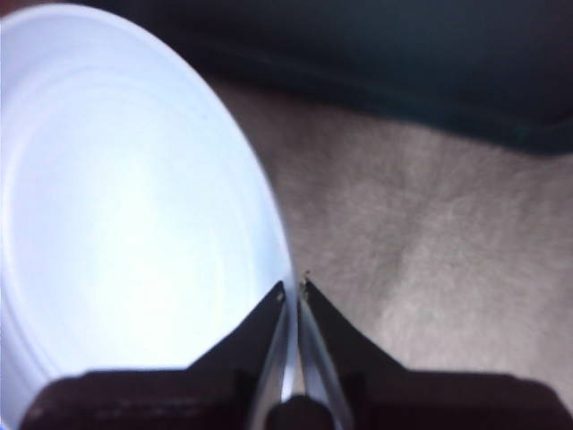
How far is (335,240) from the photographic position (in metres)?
0.188

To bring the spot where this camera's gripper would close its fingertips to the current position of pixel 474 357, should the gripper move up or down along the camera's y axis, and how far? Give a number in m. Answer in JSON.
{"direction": "down", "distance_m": 0.036}

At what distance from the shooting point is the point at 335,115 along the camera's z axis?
18.2 cm

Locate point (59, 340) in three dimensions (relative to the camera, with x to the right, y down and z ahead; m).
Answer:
(-0.106, 0.058, 0.184)

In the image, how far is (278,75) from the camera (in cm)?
18.3

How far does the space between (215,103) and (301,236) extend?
0.262ft

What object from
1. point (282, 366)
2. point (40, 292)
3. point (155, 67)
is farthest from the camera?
point (40, 292)

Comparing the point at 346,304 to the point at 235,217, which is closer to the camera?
the point at 235,217

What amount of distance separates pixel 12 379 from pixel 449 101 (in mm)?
225

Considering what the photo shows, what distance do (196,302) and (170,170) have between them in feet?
0.172

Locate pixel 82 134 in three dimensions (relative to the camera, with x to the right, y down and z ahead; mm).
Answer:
(-84, -31, 161)

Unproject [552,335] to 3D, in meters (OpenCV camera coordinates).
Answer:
(0.105, 0.049, 0.164)

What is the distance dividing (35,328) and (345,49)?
0.188 metres

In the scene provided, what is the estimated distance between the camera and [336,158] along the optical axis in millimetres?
184

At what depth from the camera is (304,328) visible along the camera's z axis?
0.110m

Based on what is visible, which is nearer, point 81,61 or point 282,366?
point 282,366

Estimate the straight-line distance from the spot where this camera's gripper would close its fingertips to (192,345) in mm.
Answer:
57

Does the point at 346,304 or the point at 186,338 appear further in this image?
the point at 346,304

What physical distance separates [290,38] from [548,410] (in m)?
0.169

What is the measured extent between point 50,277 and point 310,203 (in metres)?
0.122

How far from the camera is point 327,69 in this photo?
0.582 ft

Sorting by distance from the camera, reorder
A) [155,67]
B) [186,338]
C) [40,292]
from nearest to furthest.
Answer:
1. [155,67]
2. [186,338]
3. [40,292]

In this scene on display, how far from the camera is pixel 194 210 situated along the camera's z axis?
0.504 feet

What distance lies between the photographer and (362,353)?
0.086 metres

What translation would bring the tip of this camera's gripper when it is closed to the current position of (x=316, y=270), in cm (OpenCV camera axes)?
(1.1, 0.1, 5.8)

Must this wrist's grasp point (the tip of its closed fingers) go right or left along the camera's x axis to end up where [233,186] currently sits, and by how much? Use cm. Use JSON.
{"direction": "left", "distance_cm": 2.2}

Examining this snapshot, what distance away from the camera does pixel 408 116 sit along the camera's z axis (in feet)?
0.556
